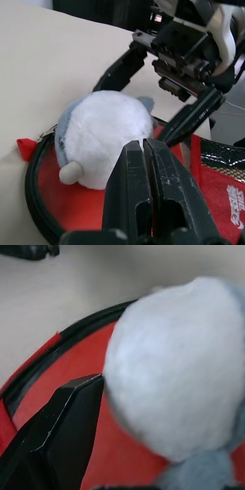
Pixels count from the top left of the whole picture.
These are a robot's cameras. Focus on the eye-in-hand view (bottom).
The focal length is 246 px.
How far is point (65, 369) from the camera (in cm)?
15.7
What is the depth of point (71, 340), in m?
0.166
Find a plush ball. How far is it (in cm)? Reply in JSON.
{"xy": [183, 365], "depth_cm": 7.9}
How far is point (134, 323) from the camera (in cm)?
9.1
